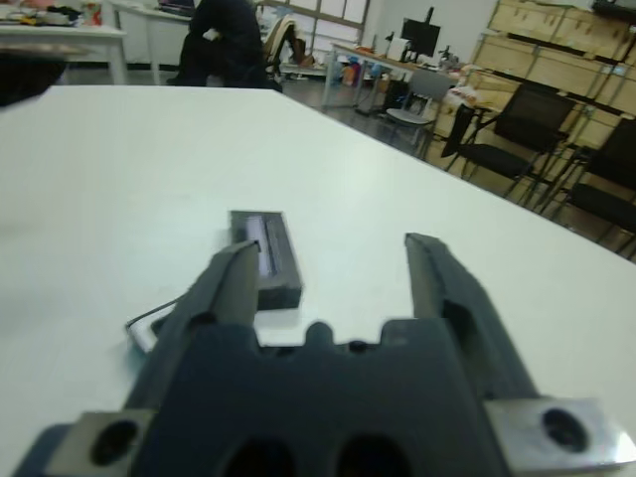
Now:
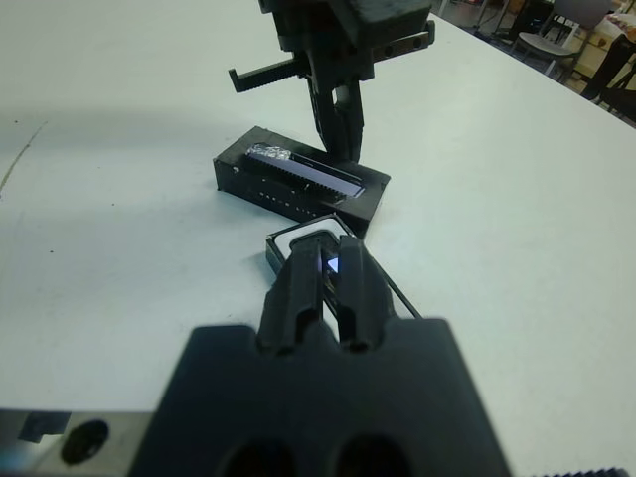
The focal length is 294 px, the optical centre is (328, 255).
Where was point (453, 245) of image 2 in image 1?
[314, 300]
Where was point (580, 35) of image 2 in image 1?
[434, 106]
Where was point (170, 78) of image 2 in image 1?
[36, 181]
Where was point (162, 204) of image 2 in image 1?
[16, 310]
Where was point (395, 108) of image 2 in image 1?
[266, 188]
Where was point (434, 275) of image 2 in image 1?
[296, 330]
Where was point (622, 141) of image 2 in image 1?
[452, 192]
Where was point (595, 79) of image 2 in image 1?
[451, 139]
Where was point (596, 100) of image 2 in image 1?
[454, 157]
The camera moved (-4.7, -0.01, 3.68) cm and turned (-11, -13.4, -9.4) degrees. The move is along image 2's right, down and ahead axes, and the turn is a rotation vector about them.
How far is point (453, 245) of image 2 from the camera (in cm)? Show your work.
Match in image 1: (314, 300)
Lens distortion: small
With the camera's turn undone = (314, 300) rotated by (11, 13.4, 9.4) degrees = (381, 246)
Disparity in x = 381 - 453 = -72 px
Pixels from centre = 381 - 328 = 53 px
Depth = (focal length * move right - pixels from centre * move ahead) / disparity = (294 * (-4.7) - 53 * 3.68) / (-72) = (-1381.8 - 195.04) / (-72) = -1576.84 / (-72) = 21.9 cm
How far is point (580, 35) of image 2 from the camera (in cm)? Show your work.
Match in image 1: (434, 106)
Lens distortion: too large to triangulate
Depth by eye ≈ 191.9 cm
